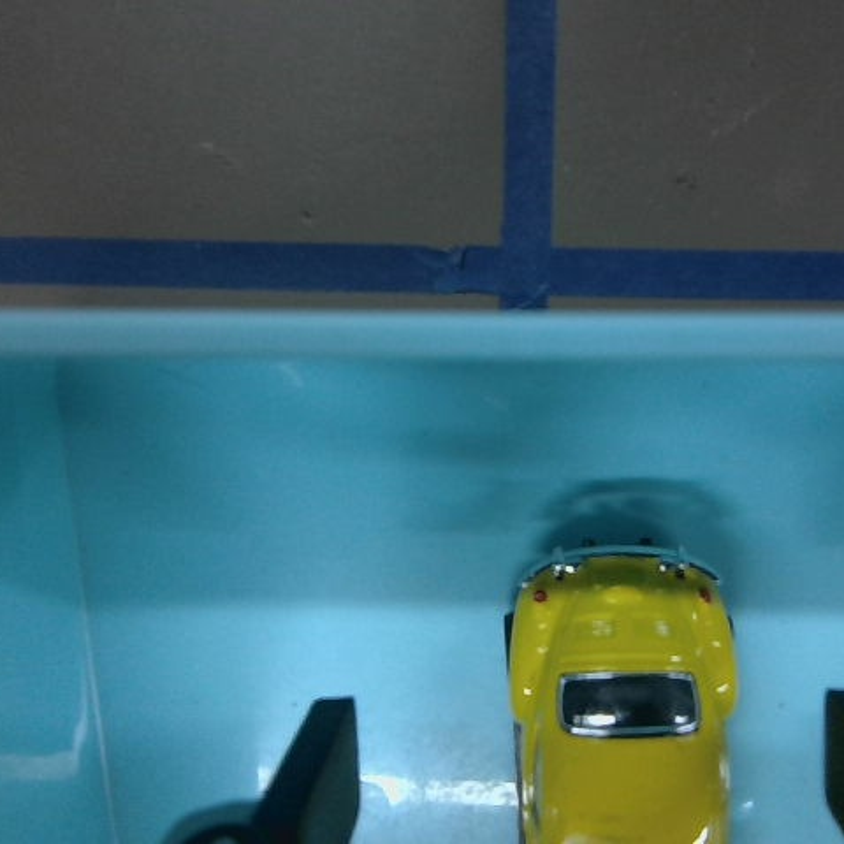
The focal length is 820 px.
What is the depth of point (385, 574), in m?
0.19
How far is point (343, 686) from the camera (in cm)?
19.5
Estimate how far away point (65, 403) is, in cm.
18.1
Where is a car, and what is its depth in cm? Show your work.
Pixel: (618, 632)
Edge pixels: (510, 693), (735, 693)
Size in pixels = 735 - 510 = 225 px
Real size ≈ 4.4 cm
Distance from the camera = focal length * real size / size in pixels = 820 * 4.4 / 225 = 16.0 cm
